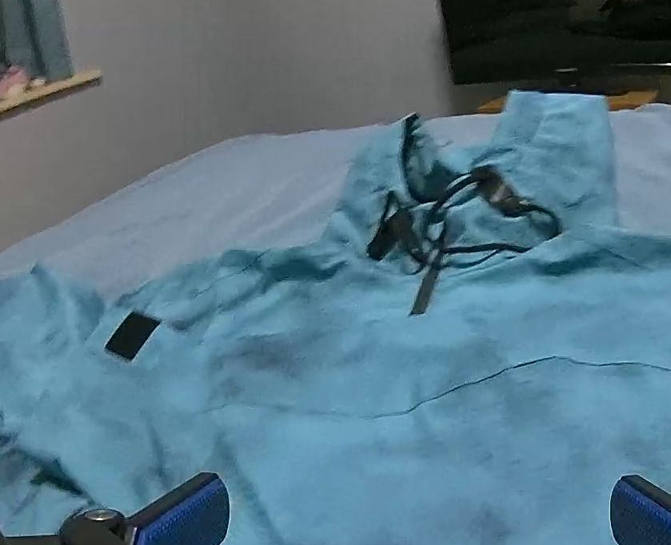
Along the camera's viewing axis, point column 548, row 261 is 425 mm out.
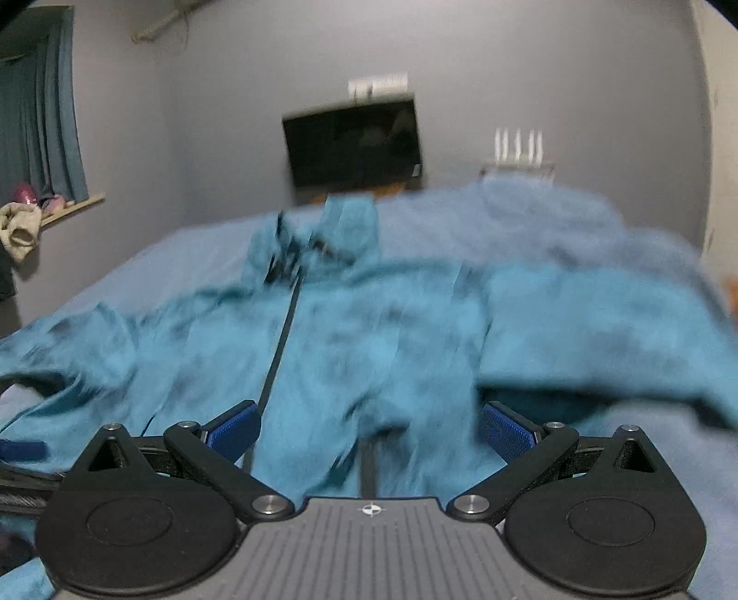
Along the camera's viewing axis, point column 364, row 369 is 400 mm out.
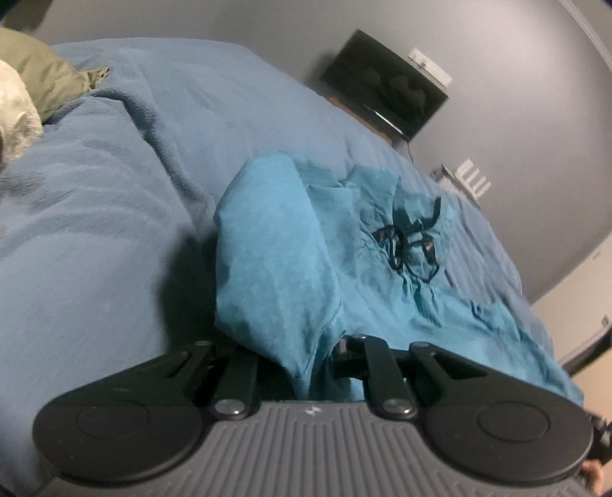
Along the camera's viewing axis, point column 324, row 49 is 1659 mm out.
